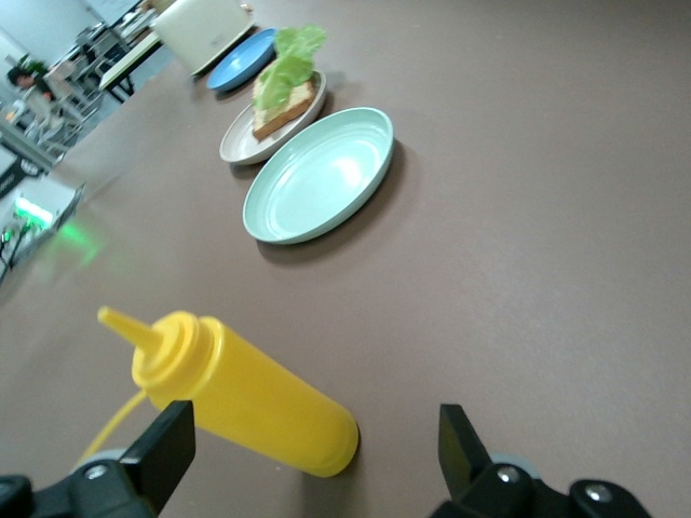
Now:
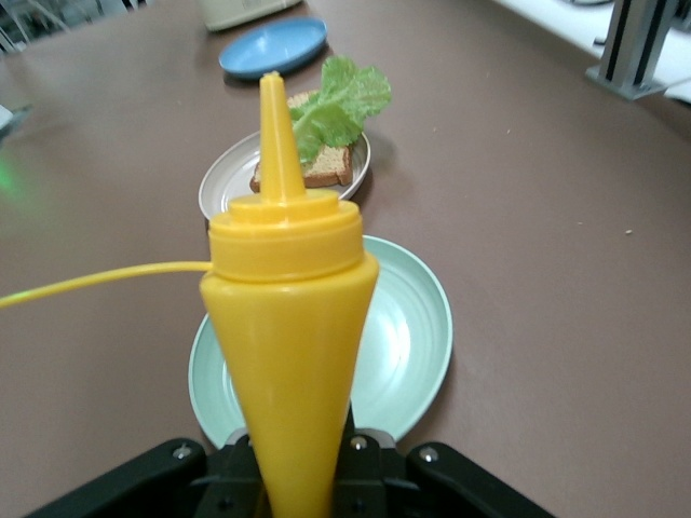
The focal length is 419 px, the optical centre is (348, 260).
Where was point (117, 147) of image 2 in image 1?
[156, 170]
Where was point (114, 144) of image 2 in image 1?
[153, 169]
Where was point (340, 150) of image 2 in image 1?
[304, 84]
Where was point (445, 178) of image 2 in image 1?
[380, 71]
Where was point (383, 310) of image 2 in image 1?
[355, 148]
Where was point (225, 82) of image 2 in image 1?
[217, 99]
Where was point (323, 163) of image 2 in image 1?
[295, 98]
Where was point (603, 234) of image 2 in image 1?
[484, 47]
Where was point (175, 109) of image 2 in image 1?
[188, 131]
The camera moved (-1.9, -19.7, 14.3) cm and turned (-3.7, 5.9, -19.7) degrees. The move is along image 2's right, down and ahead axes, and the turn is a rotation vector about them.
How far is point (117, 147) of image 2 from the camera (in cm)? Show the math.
In image 1: (156, 170)
Lens distortion: small
Without the rotation = (156, 170) rotated by (3.7, -5.9, 19.7) degrees = (148, 64)
Parallax in y = 64 - 147 = -83 px
Pixels from centre = 64 - 260 = -196 px
Depth = (focal length * move down - pixels from centre * move ahead) / parallax = (419 * (-19.7) - (-196) * 14.3) / (-83) = (-8254.3 - (-2802.8)) / (-83) = -5451.5 / (-83) = 65.7 cm
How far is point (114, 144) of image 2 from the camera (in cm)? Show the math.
In image 1: (153, 169)
Lens distortion: small
Without the rotation = (153, 169) rotated by (3.7, -5.9, 19.7) degrees = (145, 62)
Parallax in y = 62 - 144 = -82 px
Pixels from centre = 62 - 260 = -198 px
Depth = (focal length * move down - pixels from centre * move ahead) / parallax = (419 * (-19.7) - (-198) * 14.3) / (-82) = (-8254.3 - (-2831.4)) / (-82) = -5422.9 / (-82) = 66.1 cm
